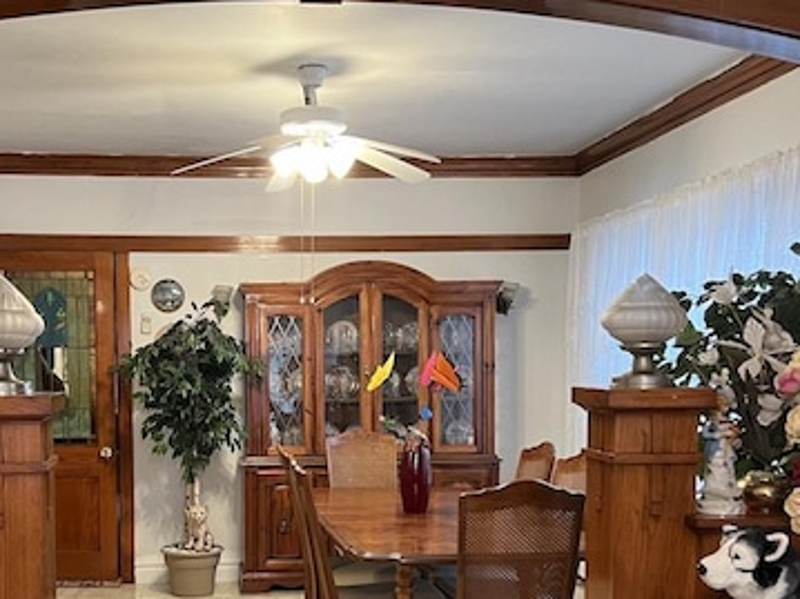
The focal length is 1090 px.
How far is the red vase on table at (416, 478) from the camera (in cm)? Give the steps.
Opposite edges: (418, 444), (418, 514)
Actual span: about 29.6 cm
Span in pixels = 514 - 444 = 70 px
Distance from the camera = focal length * actual span / span in pixels = 1090 * 29.6 / 70 = 460.9 cm
